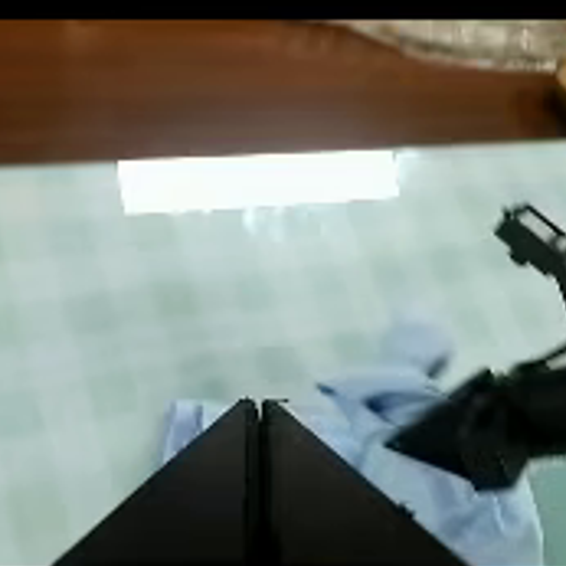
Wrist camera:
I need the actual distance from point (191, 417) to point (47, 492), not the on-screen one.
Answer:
That's roughly 12.7 cm.
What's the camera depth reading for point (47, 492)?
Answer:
Somewhere near 56.5 cm.
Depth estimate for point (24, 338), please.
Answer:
About 62.0 cm.
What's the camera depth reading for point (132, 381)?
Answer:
Close to 63.4 cm.
